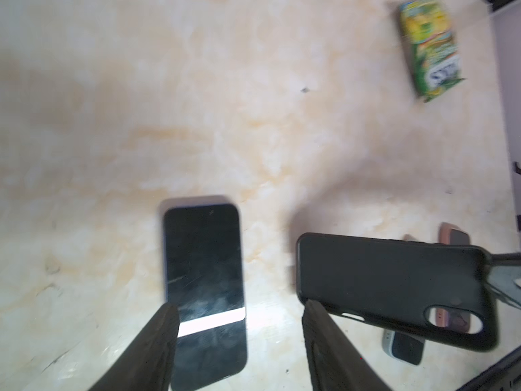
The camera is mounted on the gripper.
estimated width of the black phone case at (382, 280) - 73 millimeters.
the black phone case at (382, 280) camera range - 197 millimeters.
